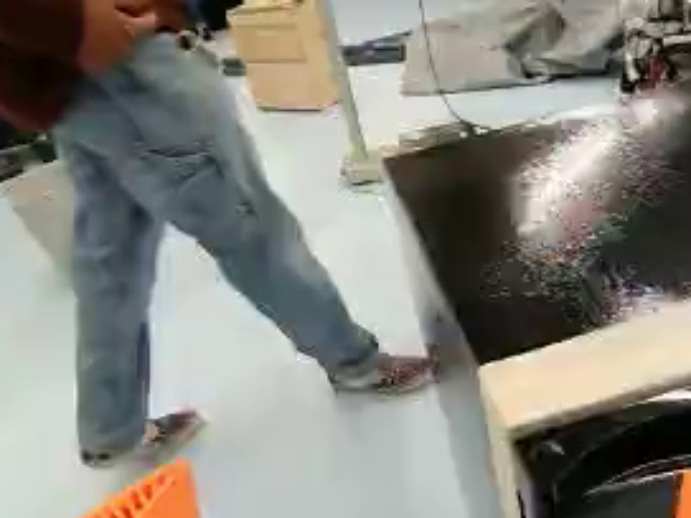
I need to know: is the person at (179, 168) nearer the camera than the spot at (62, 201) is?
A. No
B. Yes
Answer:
B. Yes
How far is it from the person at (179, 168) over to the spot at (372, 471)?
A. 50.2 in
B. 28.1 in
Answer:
B. 28.1 in
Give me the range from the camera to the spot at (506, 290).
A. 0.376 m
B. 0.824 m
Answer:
A. 0.376 m
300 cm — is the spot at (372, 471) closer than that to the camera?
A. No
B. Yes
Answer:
B. Yes
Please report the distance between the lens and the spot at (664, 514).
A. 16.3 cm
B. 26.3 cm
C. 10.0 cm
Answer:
B. 26.3 cm
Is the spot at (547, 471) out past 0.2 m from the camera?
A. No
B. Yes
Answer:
B. Yes
